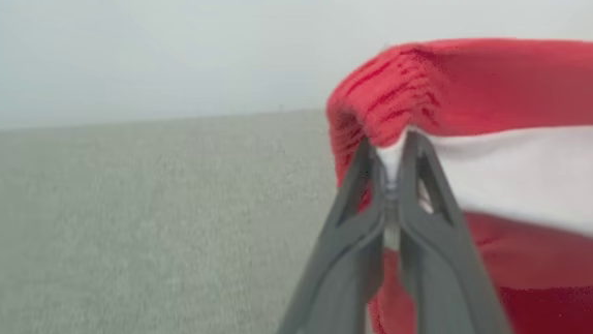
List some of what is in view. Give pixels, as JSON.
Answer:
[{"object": "gathered waistband", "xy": [389, 96]}]

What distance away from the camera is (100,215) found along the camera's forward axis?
313 mm

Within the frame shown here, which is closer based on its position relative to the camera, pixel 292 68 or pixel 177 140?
pixel 177 140

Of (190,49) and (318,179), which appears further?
(190,49)

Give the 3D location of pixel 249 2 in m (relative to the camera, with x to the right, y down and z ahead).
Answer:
(-0.051, -0.184, 0.567)

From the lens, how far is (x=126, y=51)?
1.885ft

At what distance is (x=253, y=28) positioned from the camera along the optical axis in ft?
1.914

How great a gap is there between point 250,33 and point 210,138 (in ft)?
0.748

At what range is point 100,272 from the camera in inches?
10.75

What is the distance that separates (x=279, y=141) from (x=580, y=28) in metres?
0.513

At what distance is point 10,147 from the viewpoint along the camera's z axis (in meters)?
0.396

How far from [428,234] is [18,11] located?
1.884 ft

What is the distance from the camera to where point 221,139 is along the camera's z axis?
1.297ft

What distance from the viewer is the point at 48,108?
1.935ft

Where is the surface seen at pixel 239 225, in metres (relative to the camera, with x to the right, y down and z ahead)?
(-0.031, 0.034, 0.301)

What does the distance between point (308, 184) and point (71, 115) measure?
368mm

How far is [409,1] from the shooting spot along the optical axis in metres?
0.591
